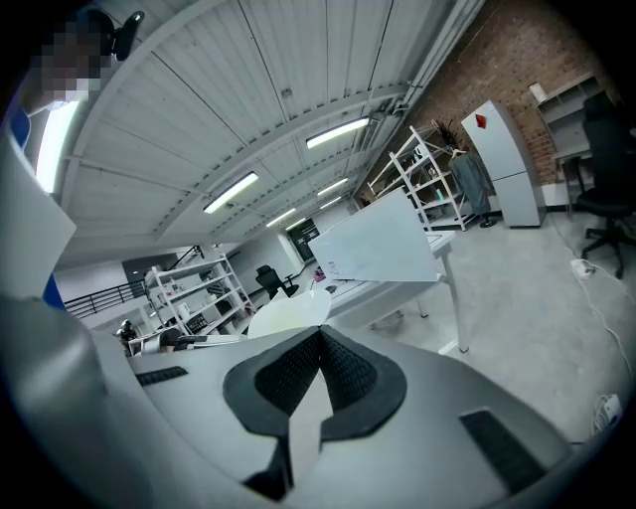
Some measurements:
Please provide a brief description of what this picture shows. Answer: The picture shows a wide-angle view from a gripper with dark fingertips inside a spacious room with tables, shelves, office chairs and a refrigerator.
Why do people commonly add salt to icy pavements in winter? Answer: Salt lowers the freezing point of water, which helps the ice to melt.
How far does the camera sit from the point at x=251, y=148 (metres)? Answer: 1.94 meters
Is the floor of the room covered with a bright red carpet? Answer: No, it is not.
